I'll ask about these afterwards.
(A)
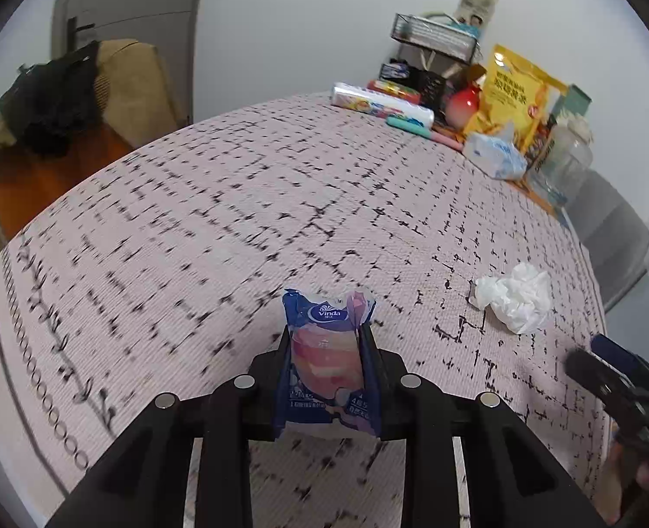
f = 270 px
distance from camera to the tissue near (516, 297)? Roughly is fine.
About 16 cm.
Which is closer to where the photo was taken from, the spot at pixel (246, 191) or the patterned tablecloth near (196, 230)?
The closer one is the patterned tablecloth near (196, 230).
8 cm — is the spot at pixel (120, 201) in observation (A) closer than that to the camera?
no
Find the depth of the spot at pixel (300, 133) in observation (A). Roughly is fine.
It's 33 cm away.
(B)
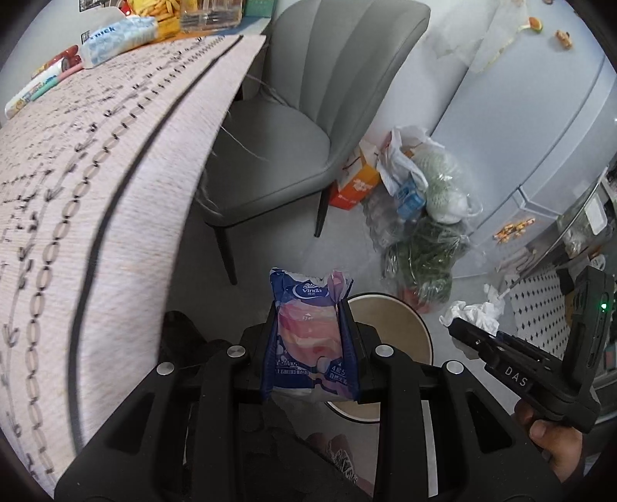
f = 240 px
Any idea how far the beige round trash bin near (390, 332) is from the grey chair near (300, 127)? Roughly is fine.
I get 58 cm.
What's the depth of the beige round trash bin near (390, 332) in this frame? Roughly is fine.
Roughly 48 cm.
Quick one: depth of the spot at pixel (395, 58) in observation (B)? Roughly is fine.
Looks like 31 cm.
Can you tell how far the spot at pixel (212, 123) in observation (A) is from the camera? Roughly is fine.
Close to 32 cm.
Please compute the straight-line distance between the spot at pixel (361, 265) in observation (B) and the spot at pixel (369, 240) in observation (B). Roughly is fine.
The distance is about 14 cm.
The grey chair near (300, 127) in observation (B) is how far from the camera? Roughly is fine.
That's 62 cm.
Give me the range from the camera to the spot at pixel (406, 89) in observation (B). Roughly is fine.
Approximately 73 cm.
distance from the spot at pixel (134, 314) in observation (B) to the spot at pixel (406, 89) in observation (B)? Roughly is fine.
They're about 103 cm apart.
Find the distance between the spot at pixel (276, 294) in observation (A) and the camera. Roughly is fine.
Depth: 17 cm.
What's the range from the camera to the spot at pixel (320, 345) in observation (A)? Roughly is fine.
Somewhere near 10 cm.
